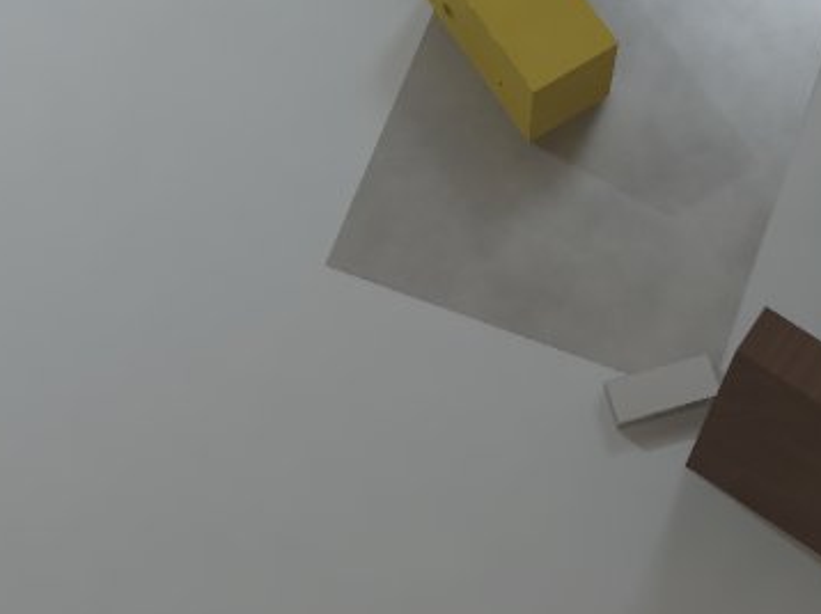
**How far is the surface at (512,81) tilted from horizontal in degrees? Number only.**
89

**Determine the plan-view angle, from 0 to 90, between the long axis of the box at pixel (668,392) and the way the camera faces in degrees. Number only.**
77

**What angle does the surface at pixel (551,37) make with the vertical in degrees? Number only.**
90

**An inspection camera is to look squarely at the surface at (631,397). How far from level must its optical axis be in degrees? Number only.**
90

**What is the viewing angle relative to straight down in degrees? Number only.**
19

